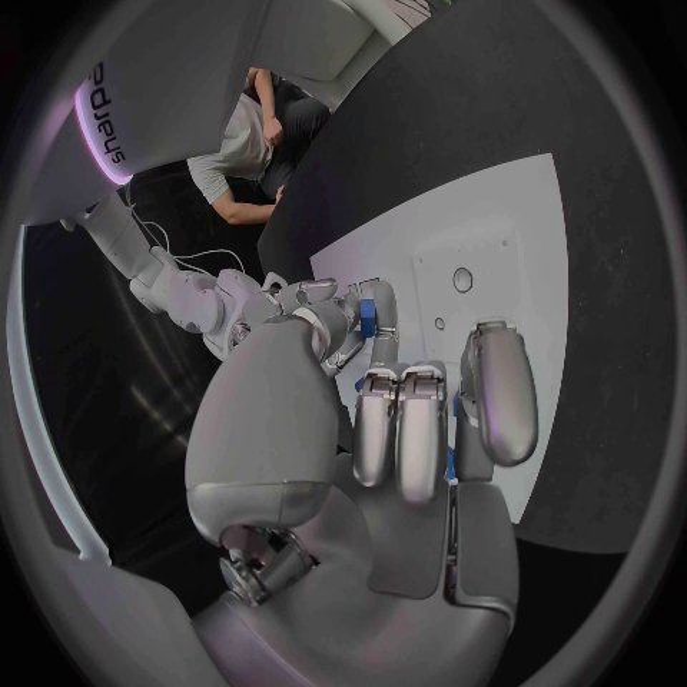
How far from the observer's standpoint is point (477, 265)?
157mm

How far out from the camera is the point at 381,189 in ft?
0.702

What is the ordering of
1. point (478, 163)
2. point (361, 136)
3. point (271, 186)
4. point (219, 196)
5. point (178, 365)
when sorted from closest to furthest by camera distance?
point (478, 163) < point (361, 136) < point (219, 196) < point (271, 186) < point (178, 365)

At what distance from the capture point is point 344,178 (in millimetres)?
248

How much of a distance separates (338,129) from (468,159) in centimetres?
19.4

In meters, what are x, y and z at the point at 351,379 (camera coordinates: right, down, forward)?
(0.010, 0.055, 0.375)

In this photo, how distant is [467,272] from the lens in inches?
6.57

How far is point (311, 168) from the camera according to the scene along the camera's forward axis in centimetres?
28.8

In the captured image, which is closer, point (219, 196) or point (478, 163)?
point (478, 163)

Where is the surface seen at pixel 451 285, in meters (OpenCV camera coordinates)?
(0.110, -0.049, 0.184)

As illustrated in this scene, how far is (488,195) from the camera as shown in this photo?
13.0cm

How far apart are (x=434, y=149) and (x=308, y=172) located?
9.16 inches

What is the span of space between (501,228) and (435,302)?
95 millimetres

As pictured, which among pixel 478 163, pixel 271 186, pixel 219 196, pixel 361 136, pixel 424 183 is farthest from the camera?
pixel 271 186

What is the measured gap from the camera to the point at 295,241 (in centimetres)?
39.3

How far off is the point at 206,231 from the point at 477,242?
1364 mm

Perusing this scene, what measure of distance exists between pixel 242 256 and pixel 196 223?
35.5 cm

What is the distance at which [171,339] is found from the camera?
3.184 feet

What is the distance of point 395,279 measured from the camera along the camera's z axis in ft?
0.792

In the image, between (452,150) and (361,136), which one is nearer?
(452,150)

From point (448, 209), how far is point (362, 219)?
0.123 m

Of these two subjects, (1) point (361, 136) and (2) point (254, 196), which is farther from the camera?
(2) point (254, 196)

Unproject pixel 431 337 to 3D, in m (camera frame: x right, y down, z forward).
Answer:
(0.102, -0.007, 0.222)
